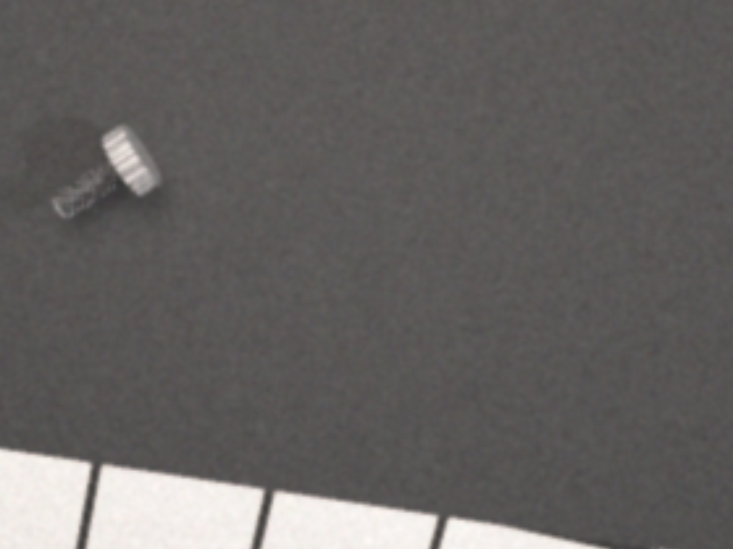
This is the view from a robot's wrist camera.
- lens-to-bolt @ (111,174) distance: 0.255 meters
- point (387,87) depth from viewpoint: 0.268 meters
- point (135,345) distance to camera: 0.275 meters
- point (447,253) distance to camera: 0.275 meters
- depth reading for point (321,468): 0.283 meters
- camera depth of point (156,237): 0.270 meters
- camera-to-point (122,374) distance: 0.276 meters
